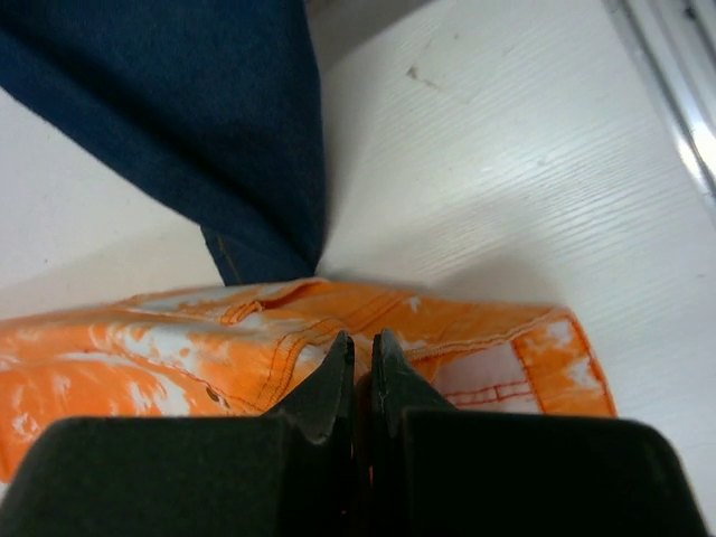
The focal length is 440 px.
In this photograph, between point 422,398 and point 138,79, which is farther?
point 138,79

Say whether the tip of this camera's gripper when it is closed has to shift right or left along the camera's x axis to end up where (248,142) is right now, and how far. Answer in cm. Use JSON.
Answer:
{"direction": "left", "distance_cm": 5.4}

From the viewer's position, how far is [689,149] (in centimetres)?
22.9

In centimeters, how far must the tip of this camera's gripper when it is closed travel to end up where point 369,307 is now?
11.9

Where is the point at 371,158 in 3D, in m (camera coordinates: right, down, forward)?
(0.008, -0.071, 0.283)

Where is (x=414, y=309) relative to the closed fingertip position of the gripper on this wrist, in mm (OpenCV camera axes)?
(35, 0, 118)

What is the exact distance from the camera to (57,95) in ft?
0.62

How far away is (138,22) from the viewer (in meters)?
0.18

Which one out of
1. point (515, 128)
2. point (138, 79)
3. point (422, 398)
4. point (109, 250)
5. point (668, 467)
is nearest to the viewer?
point (668, 467)

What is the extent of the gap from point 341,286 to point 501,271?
0.10 metres

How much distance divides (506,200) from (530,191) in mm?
14

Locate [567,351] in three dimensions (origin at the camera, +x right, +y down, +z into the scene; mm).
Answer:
(118, 46, 249)

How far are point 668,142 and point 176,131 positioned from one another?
253mm

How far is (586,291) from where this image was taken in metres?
0.25

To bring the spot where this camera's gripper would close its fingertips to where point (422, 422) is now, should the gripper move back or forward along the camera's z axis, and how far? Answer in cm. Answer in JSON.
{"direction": "back", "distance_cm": 11.4}

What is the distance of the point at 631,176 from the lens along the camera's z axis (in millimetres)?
236

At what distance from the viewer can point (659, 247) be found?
0.23 metres

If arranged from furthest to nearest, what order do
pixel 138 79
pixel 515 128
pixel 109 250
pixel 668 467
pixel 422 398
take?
pixel 109 250 > pixel 515 128 > pixel 138 79 > pixel 422 398 > pixel 668 467

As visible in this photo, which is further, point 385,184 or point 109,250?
point 109,250

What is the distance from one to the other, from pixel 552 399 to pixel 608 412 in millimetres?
29

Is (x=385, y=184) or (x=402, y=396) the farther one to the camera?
(x=385, y=184)

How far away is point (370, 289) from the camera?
0.28m

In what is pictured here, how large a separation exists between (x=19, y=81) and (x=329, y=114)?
163 mm

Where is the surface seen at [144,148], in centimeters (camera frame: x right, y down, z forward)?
(-10.3, -5.8, 21.1)

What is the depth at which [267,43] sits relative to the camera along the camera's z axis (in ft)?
0.62

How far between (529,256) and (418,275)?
0.07m

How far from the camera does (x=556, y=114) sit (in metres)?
0.24
